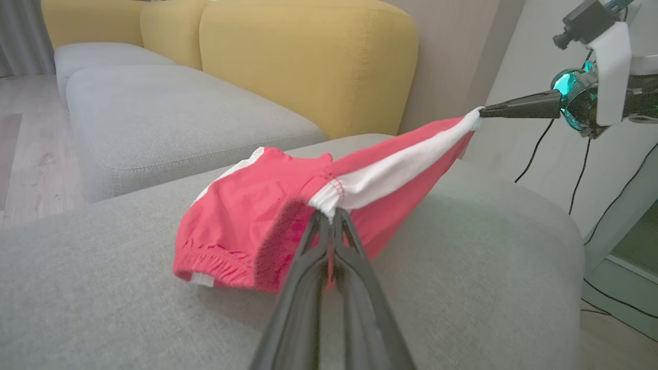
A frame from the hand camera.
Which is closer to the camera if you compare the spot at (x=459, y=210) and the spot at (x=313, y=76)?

The spot at (x=459, y=210) is the nearer one.

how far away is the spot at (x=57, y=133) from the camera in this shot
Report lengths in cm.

Looks like 120 centimetres.

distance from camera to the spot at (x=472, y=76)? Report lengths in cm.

I'd say 76 centimetres.

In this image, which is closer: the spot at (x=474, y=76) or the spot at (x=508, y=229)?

I'd say the spot at (x=508, y=229).

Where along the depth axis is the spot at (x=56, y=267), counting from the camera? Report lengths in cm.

20 centimetres.

